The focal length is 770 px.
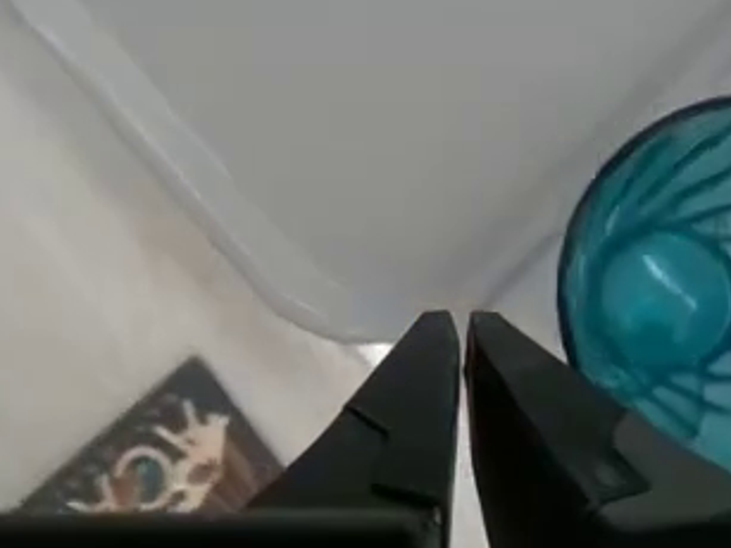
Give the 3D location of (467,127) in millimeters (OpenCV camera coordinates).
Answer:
(40, -56, 295)

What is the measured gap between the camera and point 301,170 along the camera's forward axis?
305mm

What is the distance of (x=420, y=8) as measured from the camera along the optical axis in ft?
0.969

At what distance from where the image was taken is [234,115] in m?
0.308

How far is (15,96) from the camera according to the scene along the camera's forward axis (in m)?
0.305

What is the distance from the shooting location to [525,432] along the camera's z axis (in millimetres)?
76

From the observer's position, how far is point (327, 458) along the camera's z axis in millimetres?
67

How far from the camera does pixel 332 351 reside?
0.292 m

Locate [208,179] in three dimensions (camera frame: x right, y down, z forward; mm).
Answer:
(-61, -37, 306)

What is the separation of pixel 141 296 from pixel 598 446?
0.821 feet

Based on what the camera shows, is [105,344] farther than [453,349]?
Yes

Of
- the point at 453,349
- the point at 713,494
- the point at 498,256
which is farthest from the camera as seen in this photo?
the point at 498,256

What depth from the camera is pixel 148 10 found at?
1.023 feet

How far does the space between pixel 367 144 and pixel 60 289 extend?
0.422 ft

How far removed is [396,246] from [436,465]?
0.236 m

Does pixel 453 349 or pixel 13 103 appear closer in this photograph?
pixel 453 349

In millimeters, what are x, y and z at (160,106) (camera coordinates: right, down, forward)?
(-81, -67, 310)

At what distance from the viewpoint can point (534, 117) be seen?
0.952ft

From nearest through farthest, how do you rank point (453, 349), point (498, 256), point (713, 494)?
point (713, 494) → point (453, 349) → point (498, 256)

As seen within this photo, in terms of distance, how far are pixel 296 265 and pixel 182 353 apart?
2.10 inches

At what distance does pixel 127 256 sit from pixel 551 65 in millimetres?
176

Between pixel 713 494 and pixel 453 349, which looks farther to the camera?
pixel 453 349

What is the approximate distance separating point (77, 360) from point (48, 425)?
26 millimetres
